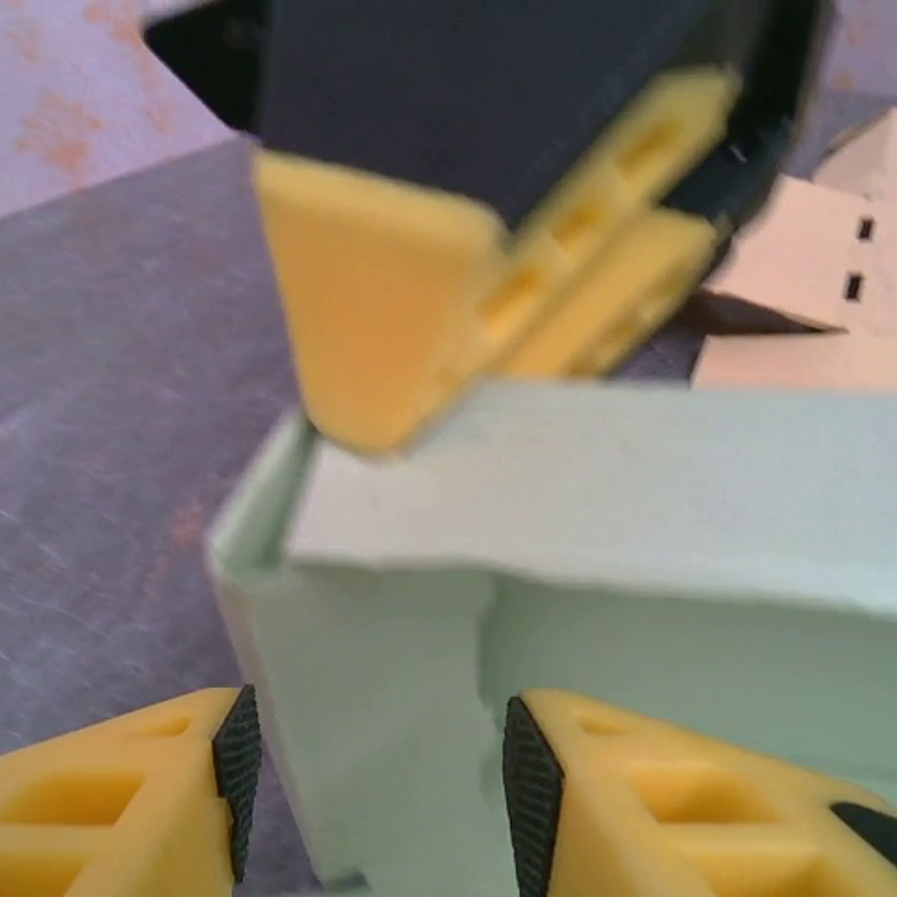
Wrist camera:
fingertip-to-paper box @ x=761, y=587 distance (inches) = 2
